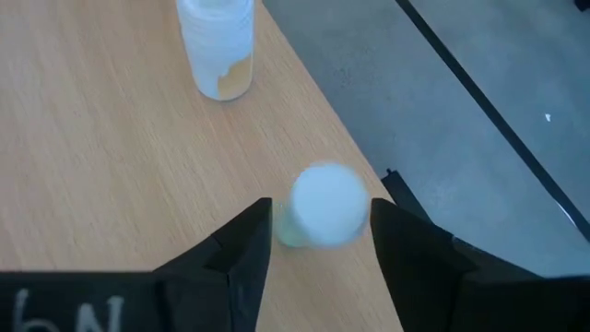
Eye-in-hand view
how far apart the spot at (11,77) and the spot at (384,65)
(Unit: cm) About 147.7cm.
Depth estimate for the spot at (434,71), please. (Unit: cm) About 148.2cm.
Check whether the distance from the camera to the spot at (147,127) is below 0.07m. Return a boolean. False
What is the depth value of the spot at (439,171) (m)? About 1.292m.
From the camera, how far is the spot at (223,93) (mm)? About 161mm.
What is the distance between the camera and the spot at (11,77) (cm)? About 15.6cm.
